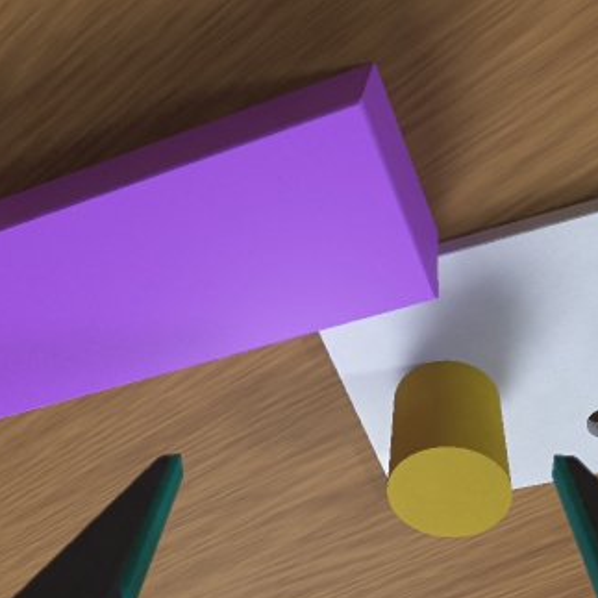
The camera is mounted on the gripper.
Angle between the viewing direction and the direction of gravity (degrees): 34
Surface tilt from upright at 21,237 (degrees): 90
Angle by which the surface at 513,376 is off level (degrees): 0
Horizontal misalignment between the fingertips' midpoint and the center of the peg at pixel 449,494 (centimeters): 7.0
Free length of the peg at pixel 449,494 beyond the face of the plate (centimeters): 4.1
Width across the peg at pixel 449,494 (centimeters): 3.8
